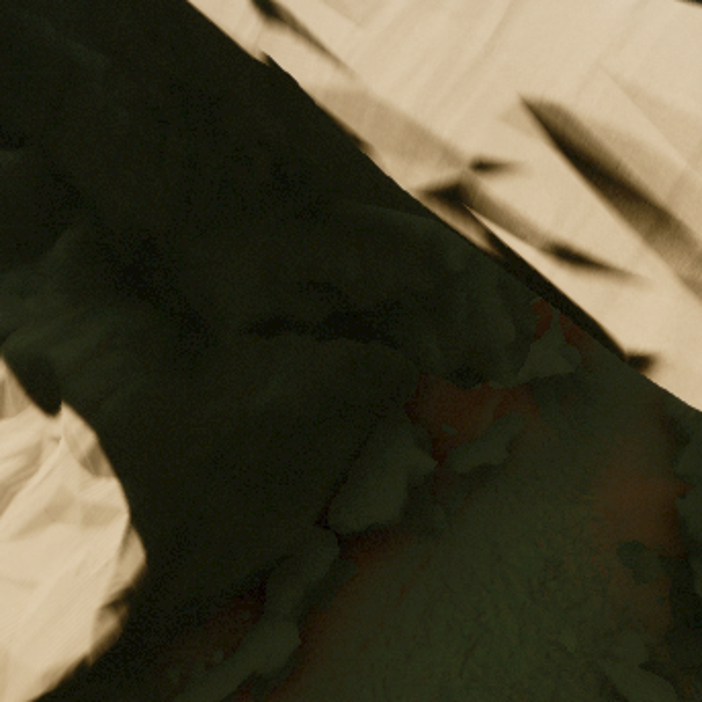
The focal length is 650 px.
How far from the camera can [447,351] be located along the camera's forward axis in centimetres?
1318

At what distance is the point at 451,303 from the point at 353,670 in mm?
9724

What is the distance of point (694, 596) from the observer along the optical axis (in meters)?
20.2

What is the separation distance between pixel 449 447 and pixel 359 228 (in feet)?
37.0

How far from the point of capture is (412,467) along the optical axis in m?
20.7

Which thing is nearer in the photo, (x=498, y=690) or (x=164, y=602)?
(x=164, y=602)

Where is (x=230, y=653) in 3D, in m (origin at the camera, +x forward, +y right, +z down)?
(15.66, -2.92, 7.04)

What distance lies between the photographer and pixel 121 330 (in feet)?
45.0

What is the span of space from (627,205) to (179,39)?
25.4 ft

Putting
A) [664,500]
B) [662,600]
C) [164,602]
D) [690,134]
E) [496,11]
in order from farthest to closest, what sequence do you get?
[664,500] → [662,600] → [164,602] → [496,11] → [690,134]

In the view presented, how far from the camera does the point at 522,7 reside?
25.3 ft

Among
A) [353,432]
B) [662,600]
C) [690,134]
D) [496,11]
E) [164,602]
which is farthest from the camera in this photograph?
[662,600]

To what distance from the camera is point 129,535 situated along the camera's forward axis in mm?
12551

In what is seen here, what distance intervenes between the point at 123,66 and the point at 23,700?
37.6ft

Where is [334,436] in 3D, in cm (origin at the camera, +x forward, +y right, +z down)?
(1629, -50, 204)

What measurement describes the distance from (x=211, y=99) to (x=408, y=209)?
4.56 metres

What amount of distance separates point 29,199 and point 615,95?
1250cm

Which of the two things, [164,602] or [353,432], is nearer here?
[164,602]

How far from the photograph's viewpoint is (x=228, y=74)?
10.4 metres

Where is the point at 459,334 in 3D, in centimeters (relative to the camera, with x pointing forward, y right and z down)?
(1333, 205, -38)

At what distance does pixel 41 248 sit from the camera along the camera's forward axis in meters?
14.2

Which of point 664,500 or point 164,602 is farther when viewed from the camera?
point 664,500

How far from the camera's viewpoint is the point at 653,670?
19.0m
